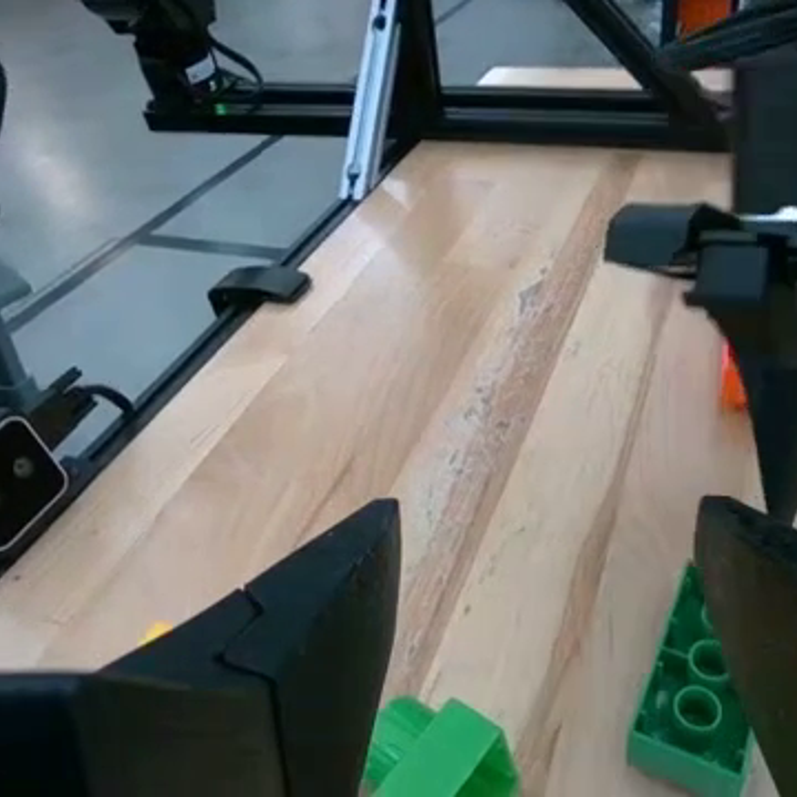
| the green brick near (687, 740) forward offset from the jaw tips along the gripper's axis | 6 centimetres |
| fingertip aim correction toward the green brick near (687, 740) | Right: 5 centimetres / down: 10 centimetres |
